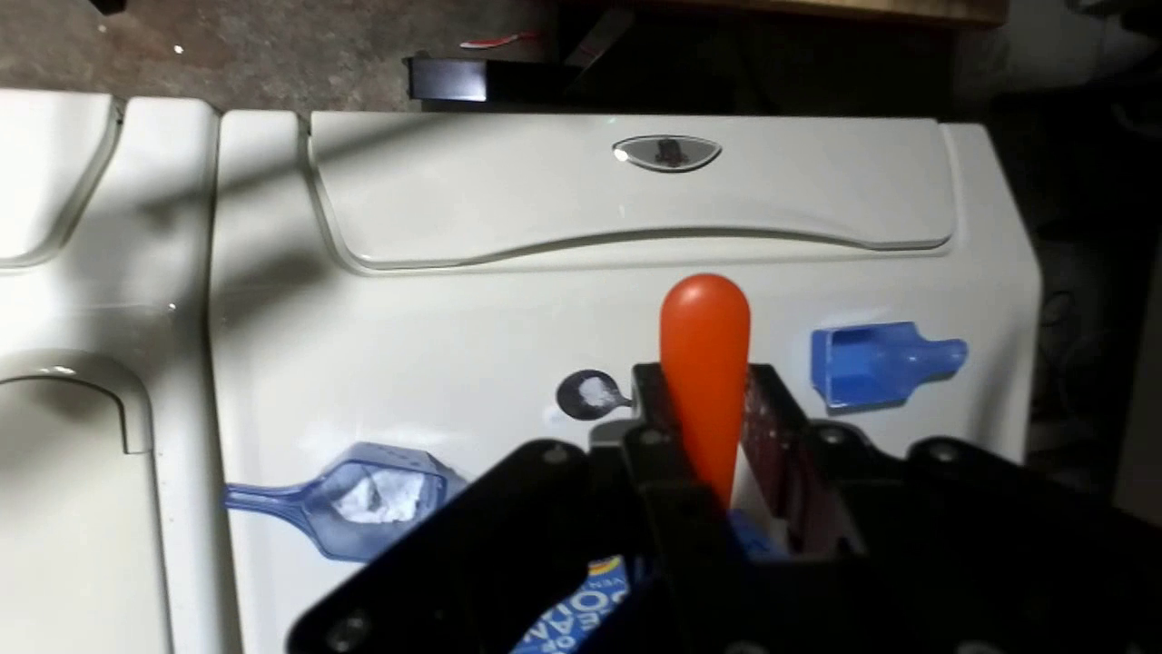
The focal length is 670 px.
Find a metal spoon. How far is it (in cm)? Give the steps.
Location: (588, 394)
Opposite edges: (560, 408), (615, 383)
Apparent size = √((615 - 560)² + (408 - 383)²) = 60 px
True size ≈ 4.7 cm
Depth = focal length × true size / apparent size = 670 × 4.7 / 60 = 52.5 cm
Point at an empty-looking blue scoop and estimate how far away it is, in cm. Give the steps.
Location: (861, 366)
Opposite edges: (884, 323), (894, 407)
Apparent size = √((894 - 884)² + (407 - 323)²) = 85 px
True size ≈ 6.9 cm
Depth = focal length × true size / apparent size = 670 × 6.9 / 85 = 54.4 cm
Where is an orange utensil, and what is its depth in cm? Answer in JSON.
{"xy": [705, 335], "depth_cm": 15.5}
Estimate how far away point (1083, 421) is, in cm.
174.3
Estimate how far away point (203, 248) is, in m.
0.455
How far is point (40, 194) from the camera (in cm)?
44.0
